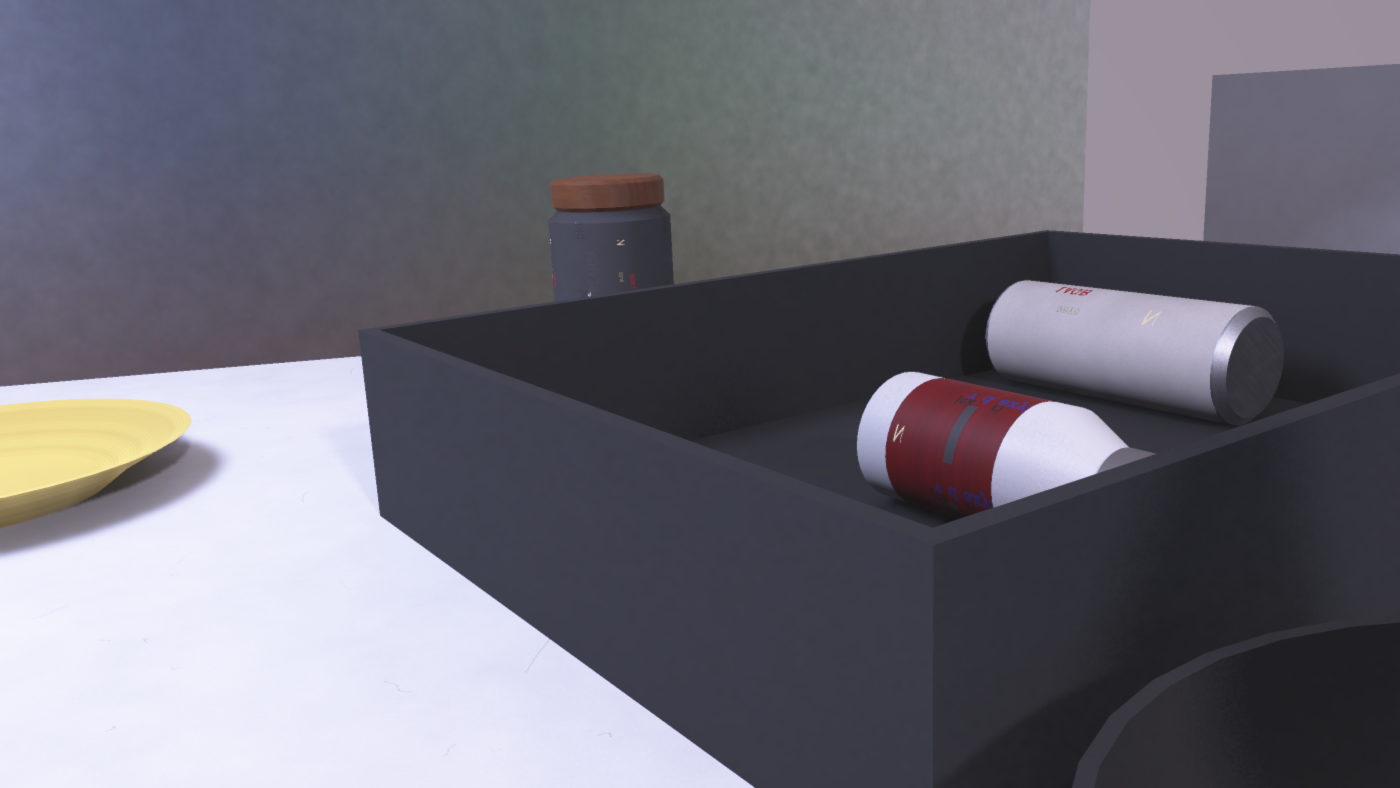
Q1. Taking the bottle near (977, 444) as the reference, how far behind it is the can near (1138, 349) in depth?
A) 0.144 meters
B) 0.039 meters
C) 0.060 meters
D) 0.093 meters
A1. A) 0.144 meters

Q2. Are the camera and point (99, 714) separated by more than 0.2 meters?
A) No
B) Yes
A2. B) Yes

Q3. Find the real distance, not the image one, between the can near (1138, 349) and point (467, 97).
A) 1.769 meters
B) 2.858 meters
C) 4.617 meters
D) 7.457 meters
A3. B) 2.858 meters

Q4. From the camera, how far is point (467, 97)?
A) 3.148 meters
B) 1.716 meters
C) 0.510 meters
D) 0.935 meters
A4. A) 3.148 meters

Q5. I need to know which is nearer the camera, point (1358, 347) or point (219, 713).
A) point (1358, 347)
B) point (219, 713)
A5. B) point (219, 713)

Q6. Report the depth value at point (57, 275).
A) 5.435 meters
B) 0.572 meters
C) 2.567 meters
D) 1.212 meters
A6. C) 2.567 meters

